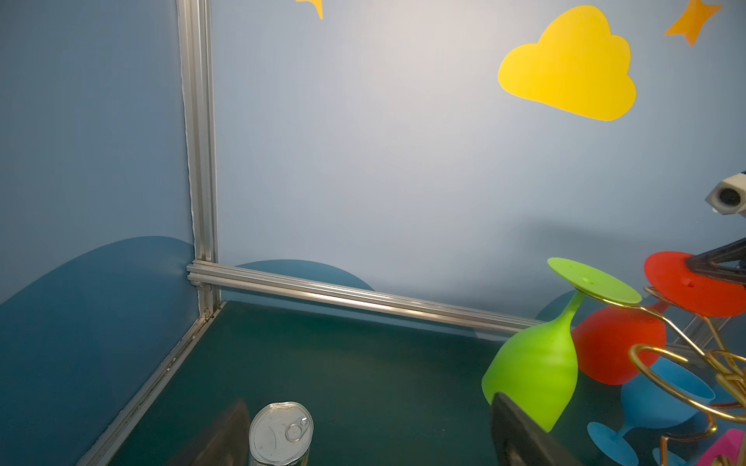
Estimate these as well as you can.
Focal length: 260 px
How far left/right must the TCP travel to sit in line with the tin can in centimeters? 10.1 cm left
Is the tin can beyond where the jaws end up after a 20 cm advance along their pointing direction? no
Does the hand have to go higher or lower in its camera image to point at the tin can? down
